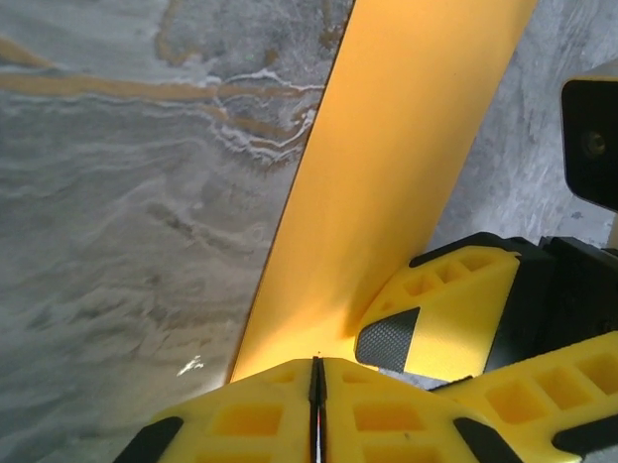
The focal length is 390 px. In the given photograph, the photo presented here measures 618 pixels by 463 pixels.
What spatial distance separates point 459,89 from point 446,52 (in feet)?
0.065

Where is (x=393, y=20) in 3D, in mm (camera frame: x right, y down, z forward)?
(19, -48, 87)

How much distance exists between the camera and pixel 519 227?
1.025 feet

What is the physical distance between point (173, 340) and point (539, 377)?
0.288 ft

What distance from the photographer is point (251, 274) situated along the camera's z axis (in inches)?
3.38

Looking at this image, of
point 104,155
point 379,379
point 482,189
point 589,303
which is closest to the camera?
point 104,155

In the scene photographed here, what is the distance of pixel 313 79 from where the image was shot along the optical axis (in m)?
0.076

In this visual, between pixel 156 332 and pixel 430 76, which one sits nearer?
pixel 156 332

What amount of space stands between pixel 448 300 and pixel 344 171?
6.5cm

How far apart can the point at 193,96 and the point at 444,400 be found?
6.6cm

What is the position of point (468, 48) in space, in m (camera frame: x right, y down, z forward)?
(0.050, -0.057, 0.120)

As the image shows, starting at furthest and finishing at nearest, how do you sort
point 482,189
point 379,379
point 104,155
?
point 482,189 → point 379,379 → point 104,155

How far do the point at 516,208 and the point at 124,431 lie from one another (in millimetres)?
278

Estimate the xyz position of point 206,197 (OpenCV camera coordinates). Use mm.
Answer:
(-18, -6, 69)

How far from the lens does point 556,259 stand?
14.2 centimetres

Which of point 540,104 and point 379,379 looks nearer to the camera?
point 379,379

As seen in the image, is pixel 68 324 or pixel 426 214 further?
pixel 426 214

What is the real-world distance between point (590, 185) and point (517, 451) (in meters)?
0.095

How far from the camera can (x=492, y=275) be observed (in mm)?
132

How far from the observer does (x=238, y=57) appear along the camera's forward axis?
0.204ft

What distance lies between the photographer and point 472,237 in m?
0.153

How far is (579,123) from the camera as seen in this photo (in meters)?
0.123

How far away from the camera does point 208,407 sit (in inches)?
2.64
